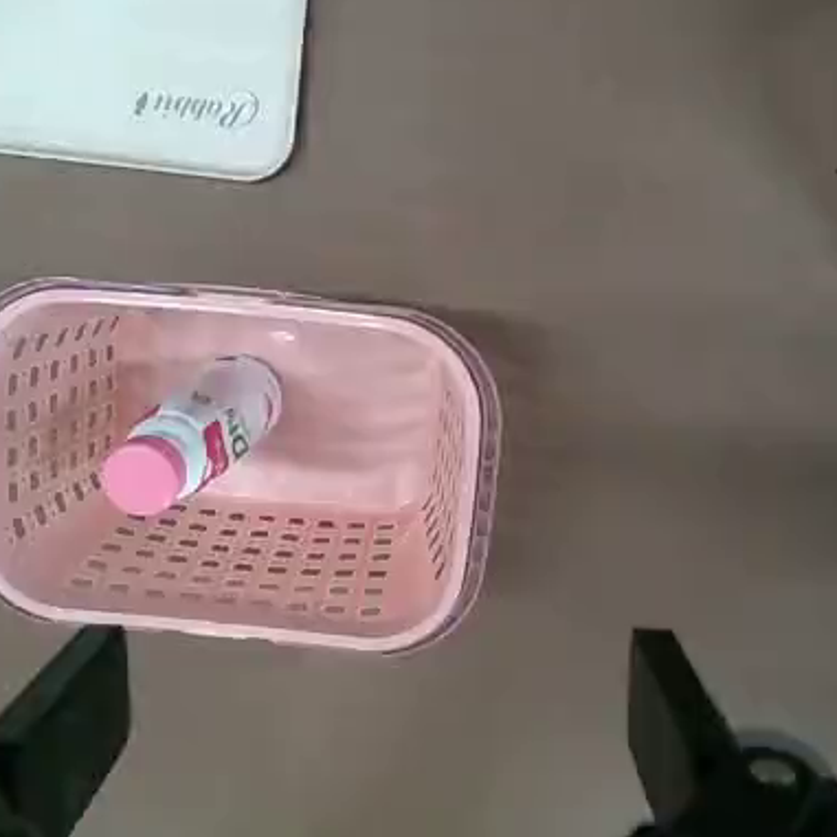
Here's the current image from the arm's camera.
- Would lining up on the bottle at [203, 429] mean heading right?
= No
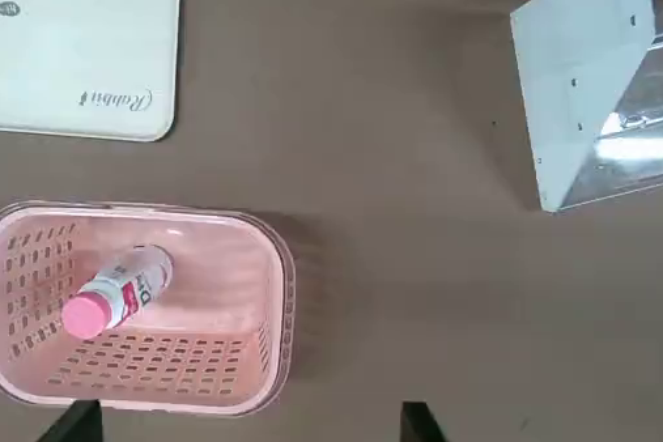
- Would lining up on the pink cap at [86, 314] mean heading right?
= No
